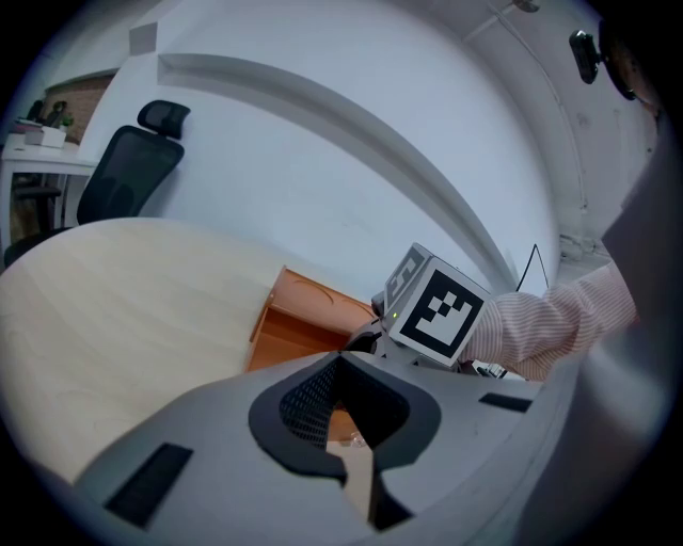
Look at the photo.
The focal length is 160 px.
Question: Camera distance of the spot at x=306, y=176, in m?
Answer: 0.677 meters.

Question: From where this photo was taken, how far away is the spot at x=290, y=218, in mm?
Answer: 720 millimeters.

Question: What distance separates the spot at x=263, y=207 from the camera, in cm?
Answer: 67.9 centimeters.

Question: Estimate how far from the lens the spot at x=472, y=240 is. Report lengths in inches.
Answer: 38.4 inches.

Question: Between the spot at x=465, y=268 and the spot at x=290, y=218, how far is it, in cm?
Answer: 124.9 centimeters.

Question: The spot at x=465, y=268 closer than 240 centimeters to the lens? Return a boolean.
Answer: True

